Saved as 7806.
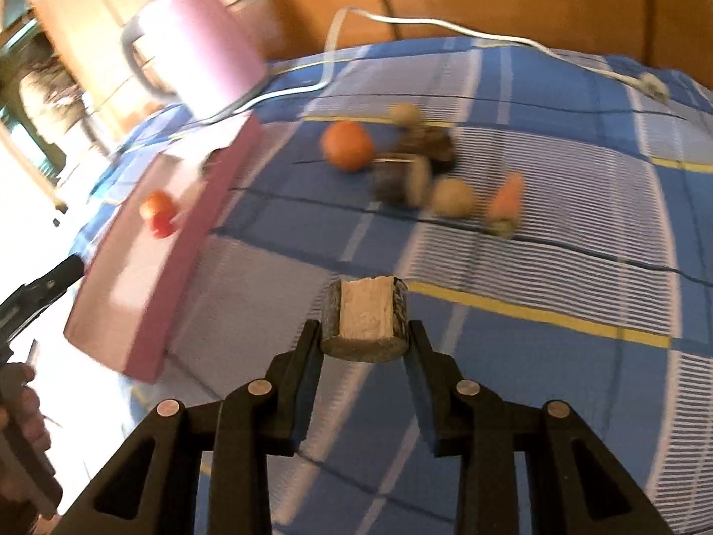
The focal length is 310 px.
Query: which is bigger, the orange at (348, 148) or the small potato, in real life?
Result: The orange.
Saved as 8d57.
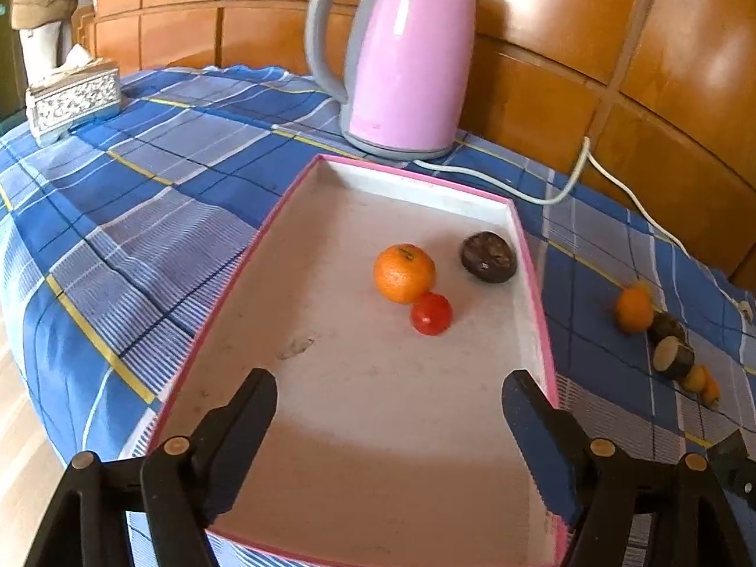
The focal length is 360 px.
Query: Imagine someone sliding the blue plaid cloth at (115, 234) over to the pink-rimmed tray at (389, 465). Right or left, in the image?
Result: Right.
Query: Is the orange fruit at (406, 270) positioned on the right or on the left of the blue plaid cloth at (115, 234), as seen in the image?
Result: Right.
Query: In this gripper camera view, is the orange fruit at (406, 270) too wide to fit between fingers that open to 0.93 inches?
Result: Yes.
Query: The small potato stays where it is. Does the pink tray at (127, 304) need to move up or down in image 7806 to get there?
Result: Up.
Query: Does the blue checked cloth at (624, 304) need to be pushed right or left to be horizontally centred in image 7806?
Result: Left.
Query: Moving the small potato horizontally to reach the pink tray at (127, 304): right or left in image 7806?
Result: Left.
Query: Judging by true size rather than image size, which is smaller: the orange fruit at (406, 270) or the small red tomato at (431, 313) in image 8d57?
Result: The small red tomato.
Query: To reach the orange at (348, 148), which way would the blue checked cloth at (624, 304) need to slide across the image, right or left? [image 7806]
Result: Left.
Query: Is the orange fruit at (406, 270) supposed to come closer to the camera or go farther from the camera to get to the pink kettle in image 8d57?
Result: Farther.
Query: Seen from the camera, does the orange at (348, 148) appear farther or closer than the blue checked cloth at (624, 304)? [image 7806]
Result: Farther.
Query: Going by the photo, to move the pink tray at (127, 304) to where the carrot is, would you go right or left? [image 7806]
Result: Right.
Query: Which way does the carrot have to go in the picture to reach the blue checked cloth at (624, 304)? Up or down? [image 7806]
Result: Down.
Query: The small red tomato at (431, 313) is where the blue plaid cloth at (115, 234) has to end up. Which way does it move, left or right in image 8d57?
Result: Right.
